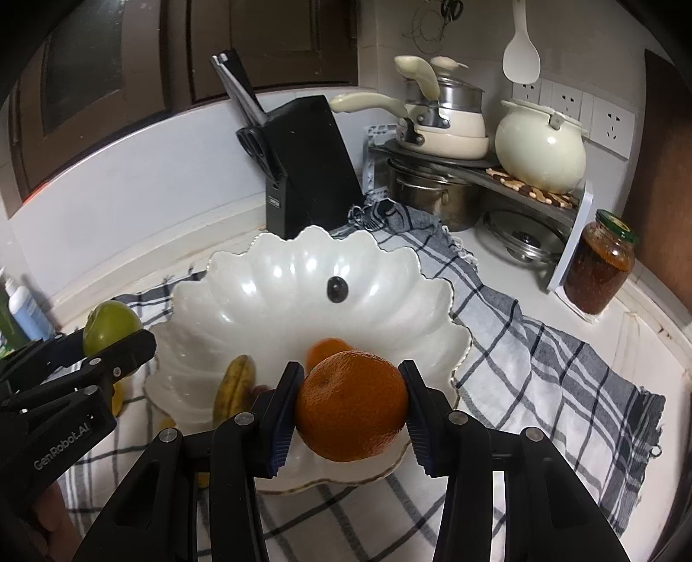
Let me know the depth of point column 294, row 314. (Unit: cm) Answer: 30.2
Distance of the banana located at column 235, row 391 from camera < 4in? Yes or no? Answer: No
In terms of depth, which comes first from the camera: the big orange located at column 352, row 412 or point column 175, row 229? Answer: big orange located at column 352, row 412
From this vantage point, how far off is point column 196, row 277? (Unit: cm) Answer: 35.8
